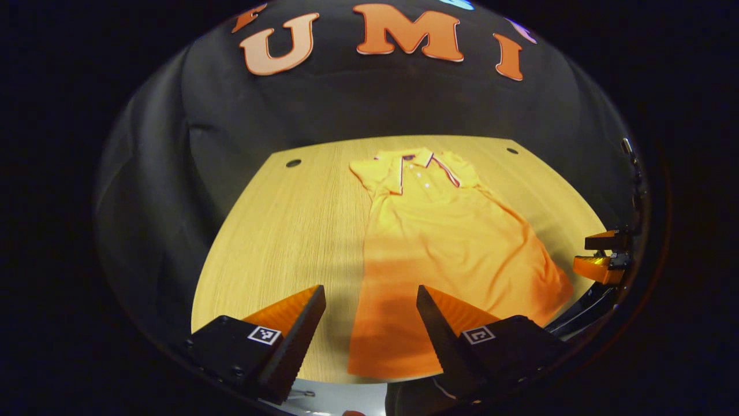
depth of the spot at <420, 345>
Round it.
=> 16 cm.
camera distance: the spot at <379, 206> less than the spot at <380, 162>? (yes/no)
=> Yes.
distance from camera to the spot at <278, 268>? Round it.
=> 27 cm.
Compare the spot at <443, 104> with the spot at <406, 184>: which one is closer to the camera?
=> The spot at <406, 184>.
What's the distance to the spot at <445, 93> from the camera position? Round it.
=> 50 cm.
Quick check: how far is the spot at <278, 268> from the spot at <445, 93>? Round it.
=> 77 cm.
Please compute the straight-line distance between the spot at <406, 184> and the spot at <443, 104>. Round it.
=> 44 cm.
